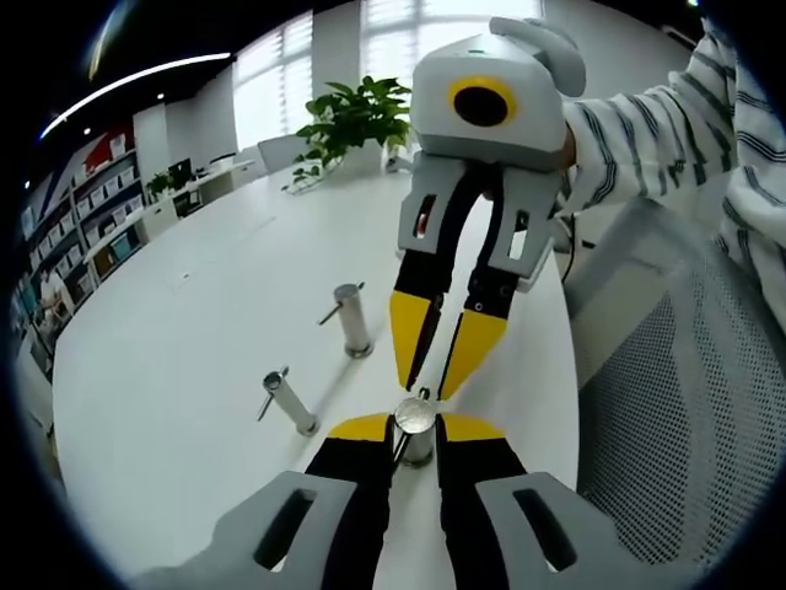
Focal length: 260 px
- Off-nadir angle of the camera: 52°
